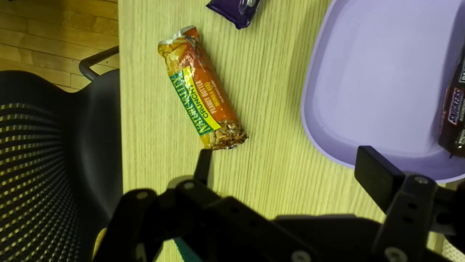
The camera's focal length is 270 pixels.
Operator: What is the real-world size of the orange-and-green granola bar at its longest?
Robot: 0.121 m
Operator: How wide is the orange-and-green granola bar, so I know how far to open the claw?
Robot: 0.043 m
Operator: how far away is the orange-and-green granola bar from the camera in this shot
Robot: 0.254 m
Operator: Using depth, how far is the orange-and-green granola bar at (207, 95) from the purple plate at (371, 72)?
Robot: 0.158 m
